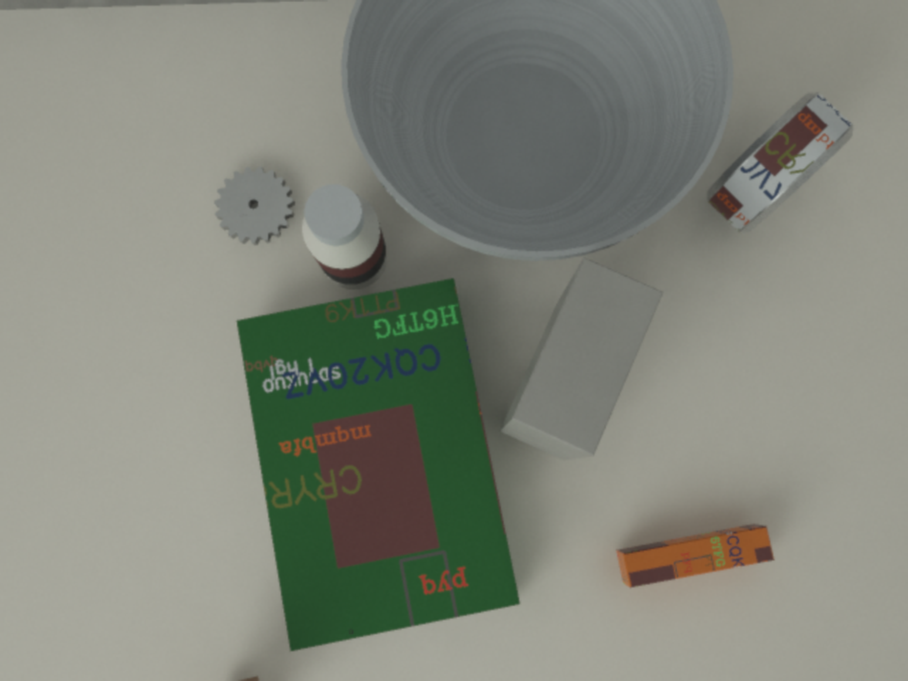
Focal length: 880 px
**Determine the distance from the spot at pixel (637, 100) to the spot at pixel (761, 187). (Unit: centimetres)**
10 cm

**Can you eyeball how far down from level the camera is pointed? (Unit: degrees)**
81°

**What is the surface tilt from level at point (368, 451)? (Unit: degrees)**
0°

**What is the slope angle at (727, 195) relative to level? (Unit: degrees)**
75°

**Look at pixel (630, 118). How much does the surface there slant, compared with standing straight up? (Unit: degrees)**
39°

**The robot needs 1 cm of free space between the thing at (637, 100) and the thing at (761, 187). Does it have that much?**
yes

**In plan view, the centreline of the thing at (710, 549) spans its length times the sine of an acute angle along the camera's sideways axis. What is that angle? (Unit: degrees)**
81°

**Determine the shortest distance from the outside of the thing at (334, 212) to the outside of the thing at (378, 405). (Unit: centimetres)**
1 cm

